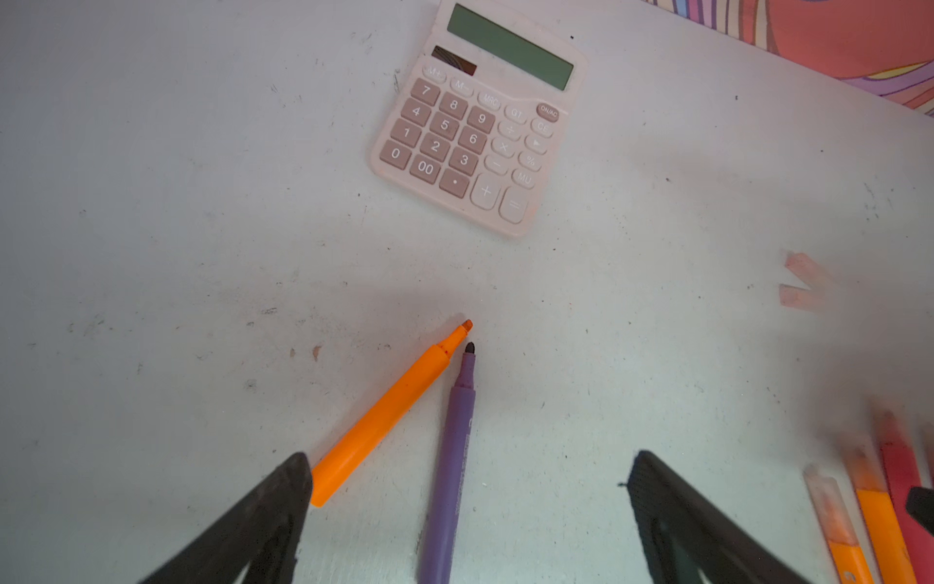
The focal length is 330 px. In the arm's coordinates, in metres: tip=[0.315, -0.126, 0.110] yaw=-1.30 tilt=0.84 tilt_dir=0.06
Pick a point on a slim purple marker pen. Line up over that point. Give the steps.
Slim purple marker pen: at (455, 455)
Spot straight below the gripper: (425, 446)
Gap right in the image ~ 0.015 m
Gap up in the image ~ -0.004 m
Image right, in the arm's axes = (cos(yaw), sin(yaw)) = (cos(-1.30), sin(-1.30)) = (0.267, -0.964)
Image up, in the arm's axes = (-sin(yaw), cos(yaw)) = (0.964, 0.267)
Move = gap right * image right + gap up * image up = 0.015 * (0.267, -0.964) + (-0.004) * (0.964, 0.267) = (0.000, -0.016) m
New position = tip + move = (0.315, -0.126) + (0.000, -0.016) = (0.315, -0.142) m
Distance to move = sqrt(0.000**2 + (-0.016)**2) = 0.016 m
Lined up before moving (within 0.02 m)? 0.016 < 0.02, so yes
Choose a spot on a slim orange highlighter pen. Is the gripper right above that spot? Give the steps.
Slim orange highlighter pen: at (385, 414)
Spot straight below the gripper: (425, 446)
Gap right in the image ~ -0.024 m
Gap up in the image ~ 0.016 m
Image right, in the arm's axes = (cos(yaw), sin(yaw)) = (cos(-1.30), sin(-1.30)) = (0.267, -0.964)
Image up, in the arm's axes = (-sin(yaw), cos(yaw)) = (0.964, 0.267)
Move = gap right * image right + gap up * image up = -0.024 * (0.267, -0.964) + 0.016 * (0.964, 0.267) = (0.009, 0.027) m
New position = tip + move = (0.315, -0.126) + (0.009, 0.027) = (0.324, -0.099) m
Distance to move = sqrt(0.009**2 + 0.027**2) = 0.028 m
Lined up (within 0.02 m)? 0.028 >= 0.02, so no
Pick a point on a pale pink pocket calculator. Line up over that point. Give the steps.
Pale pink pocket calculator: at (475, 127)
Spot straight below the gripper: (425, 446)
Gap right in the image ~ 0.023 m
Gap up in the image ~ 0.195 m
Image right, in the arm's axes = (cos(yaw), sin(yaw)) = (cos(-1.30), sin(-1.30)) = (0.267, -0.964)
Image up, in the arm's axes = (-sin(yaw), cos(yaw)) = (0.964, 0.267)
Move = gap right * image right + gap up * image up = 0.023 * (0.267, -0.964) + 0.195 * (0.964, 0.267) = (0.194, 0.030) m
New position = tip + move = (0.315, -0.126) + (0.194, 0.030) = (0.509, -0.096) m
Distance to move = sqrt(0.194**2 + 0.030**2) = 0.196 m
Lined up before moving (within 0.02 m)? 0.196 >= 0.02, so no
